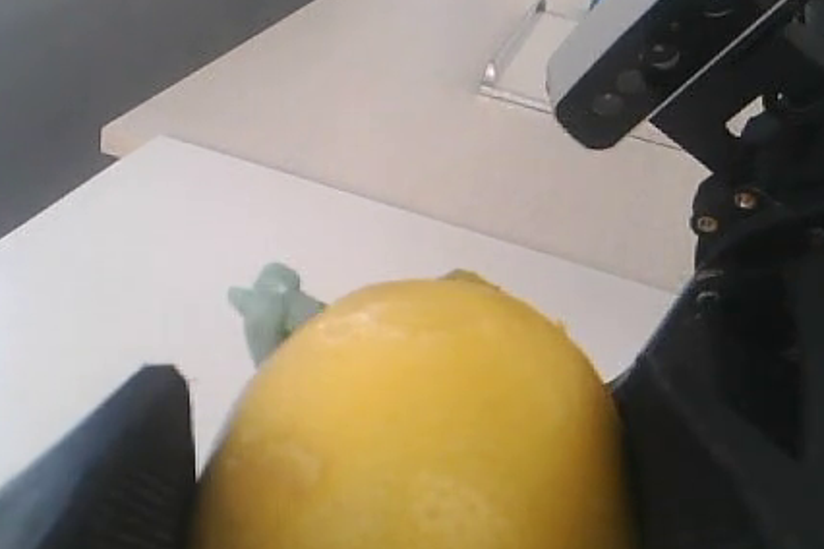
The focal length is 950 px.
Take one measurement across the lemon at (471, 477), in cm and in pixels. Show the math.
Real span ≈ 4.8 cm
Edge pixels: (204, 477), (621, 477)
Span in pixels = 621 - 204 = 417 px
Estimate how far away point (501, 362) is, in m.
0.109
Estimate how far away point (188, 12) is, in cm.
149.2
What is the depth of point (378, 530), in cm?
9.6
